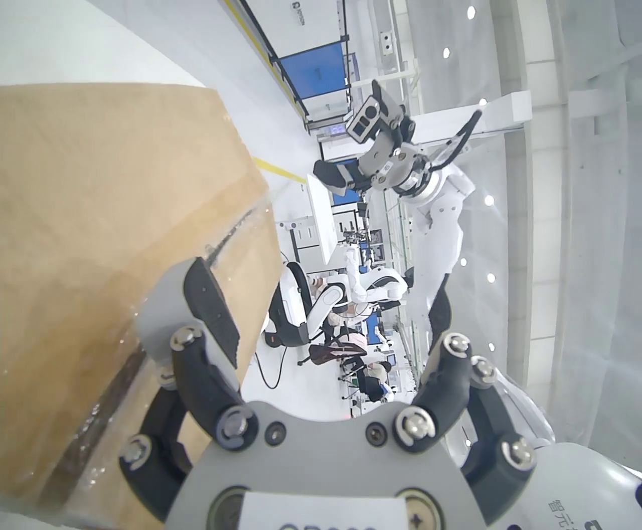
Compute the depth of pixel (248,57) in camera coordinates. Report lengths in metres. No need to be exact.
2.43 meters
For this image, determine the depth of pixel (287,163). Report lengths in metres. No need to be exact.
3.39 meters
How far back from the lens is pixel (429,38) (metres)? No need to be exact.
4.36 meters
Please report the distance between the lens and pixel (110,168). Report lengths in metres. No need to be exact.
0.12 meters
